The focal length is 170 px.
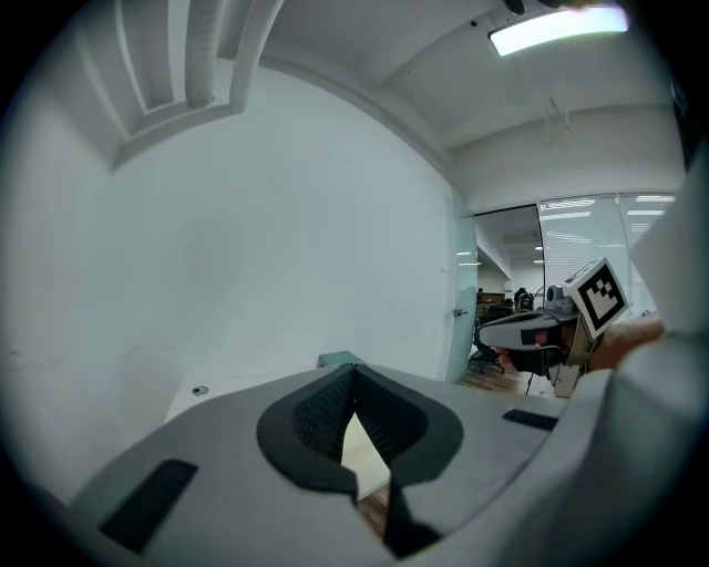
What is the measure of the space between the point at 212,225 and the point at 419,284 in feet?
4.510

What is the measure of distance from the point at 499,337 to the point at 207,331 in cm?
85.3

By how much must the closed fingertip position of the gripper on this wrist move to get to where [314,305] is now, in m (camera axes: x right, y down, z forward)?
(-0.211, 0.053, 0.693)

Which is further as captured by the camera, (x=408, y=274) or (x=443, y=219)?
(x=443, y=219)

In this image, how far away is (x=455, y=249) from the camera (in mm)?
1731

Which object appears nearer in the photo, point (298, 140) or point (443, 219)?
point (298, 140)

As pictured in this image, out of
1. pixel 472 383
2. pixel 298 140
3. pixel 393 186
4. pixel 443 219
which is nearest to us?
pixel 298 140

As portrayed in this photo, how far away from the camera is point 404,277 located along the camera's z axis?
1.208 m

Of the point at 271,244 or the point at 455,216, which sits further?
the point at 455,216

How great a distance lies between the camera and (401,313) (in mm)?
1189

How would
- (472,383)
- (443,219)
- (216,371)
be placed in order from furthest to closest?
(472,383), (443,219), (216,371)

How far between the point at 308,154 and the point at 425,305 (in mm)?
1390

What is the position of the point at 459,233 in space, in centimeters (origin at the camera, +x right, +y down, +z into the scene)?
(123.0, -60.1, 175.8)

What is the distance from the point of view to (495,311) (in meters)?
1.925

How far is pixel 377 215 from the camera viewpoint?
104.1 centimetres

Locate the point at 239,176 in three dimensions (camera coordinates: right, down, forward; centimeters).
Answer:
(-50.9, -47.2, 57.5)

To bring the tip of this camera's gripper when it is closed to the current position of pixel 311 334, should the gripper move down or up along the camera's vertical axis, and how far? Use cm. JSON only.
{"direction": "down", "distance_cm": 20.2}

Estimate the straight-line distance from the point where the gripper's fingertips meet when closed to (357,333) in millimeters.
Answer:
881

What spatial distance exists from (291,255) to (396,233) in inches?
29.54

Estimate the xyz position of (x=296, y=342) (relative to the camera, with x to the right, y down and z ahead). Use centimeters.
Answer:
(-28.2, 28.3, 74.8)

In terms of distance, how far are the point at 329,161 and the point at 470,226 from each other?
209.3cm

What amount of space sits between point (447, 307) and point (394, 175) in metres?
1.376

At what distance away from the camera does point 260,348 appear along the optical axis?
2.144 ft

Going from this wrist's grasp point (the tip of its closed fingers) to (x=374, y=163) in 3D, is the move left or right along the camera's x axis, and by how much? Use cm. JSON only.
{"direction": "right", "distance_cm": 13.0}

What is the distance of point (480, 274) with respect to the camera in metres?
5.126

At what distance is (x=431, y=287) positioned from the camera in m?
1.439

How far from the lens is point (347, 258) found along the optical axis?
0.913 meters
